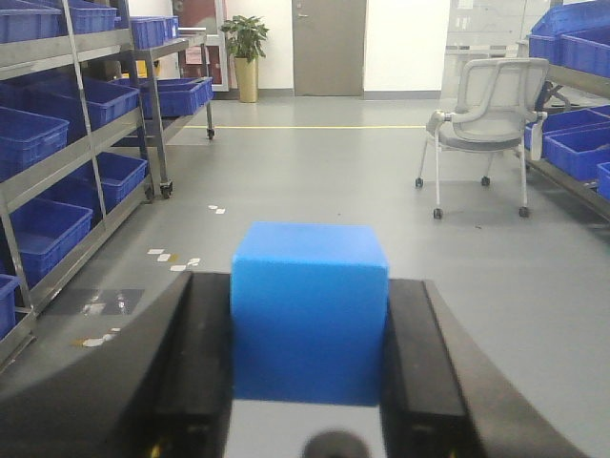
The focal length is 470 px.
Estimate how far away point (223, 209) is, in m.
2.704
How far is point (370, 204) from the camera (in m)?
2.730
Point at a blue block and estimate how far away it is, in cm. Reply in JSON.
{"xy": [310, 281], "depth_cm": 9.4}
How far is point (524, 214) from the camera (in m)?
2.544
